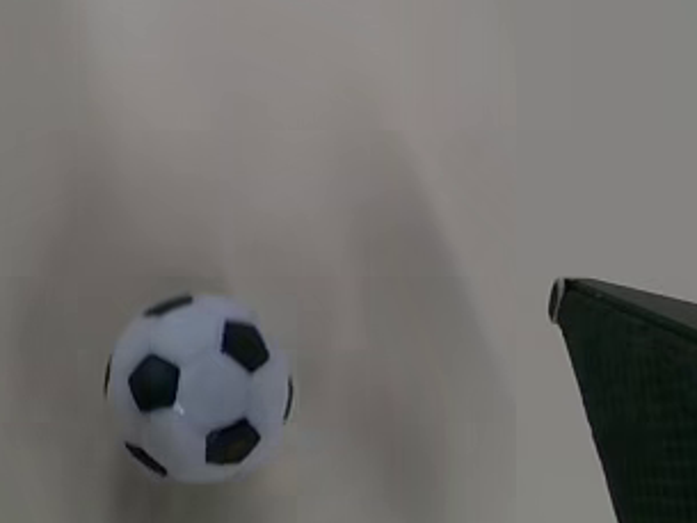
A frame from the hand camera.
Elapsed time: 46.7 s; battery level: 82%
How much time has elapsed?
46.7 s
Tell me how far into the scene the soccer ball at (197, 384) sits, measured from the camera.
Around 11.5 centimetres.
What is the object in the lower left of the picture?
It is a white soccer ball with black patches.
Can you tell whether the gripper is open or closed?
No, not enough of it is clearly visible
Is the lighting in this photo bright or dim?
Fairly dim
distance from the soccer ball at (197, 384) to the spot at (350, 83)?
Around 6.3 centimetres.
